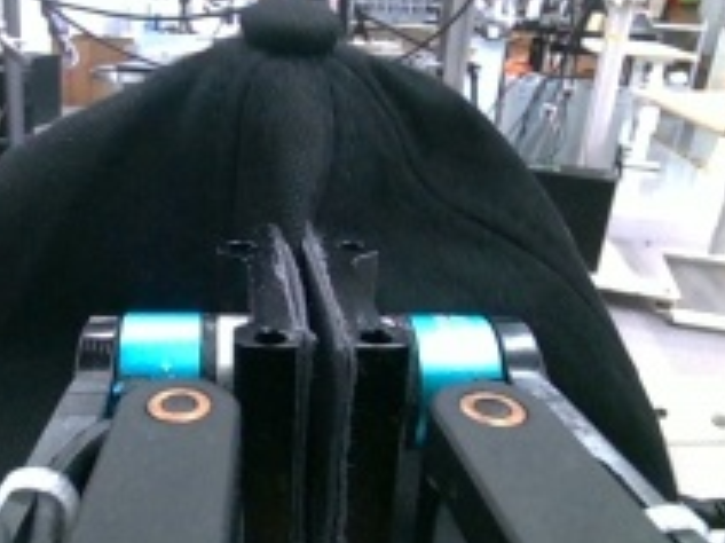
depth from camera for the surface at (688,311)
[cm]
288.3 cm or so.
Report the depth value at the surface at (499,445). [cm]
The camera is 7.2 cm from the surface at (499,445).
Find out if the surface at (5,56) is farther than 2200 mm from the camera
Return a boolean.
True
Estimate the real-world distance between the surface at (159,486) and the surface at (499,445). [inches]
Roughly 1.2 in in a straight line.
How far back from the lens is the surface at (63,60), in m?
The camera is 3.507 m from the surface at (63,60).
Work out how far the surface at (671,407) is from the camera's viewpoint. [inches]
Roughly 88.4 in from the viewpoint.
